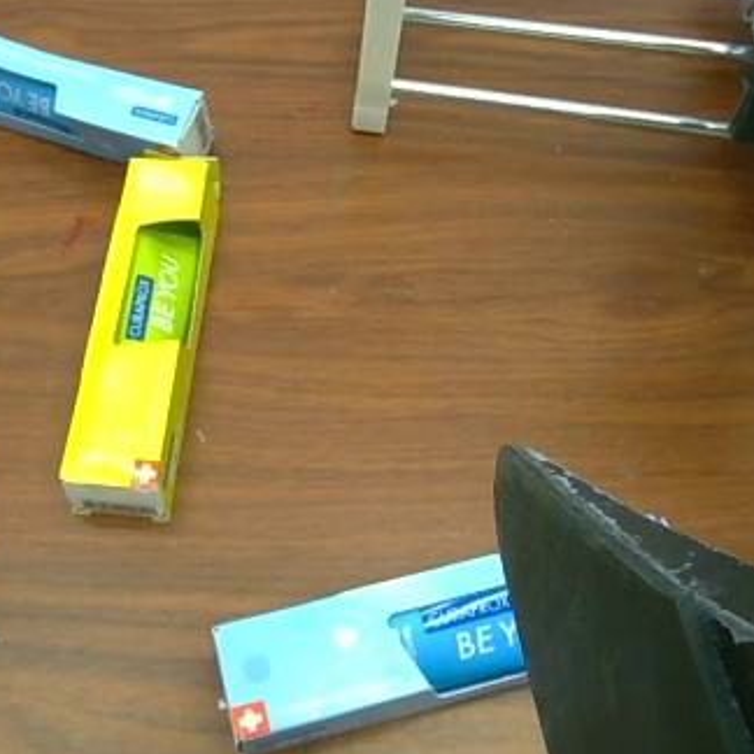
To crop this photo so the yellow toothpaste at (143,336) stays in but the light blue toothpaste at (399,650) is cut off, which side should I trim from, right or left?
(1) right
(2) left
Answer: 1
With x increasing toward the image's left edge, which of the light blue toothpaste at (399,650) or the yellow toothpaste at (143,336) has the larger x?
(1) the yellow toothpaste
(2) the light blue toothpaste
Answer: 1
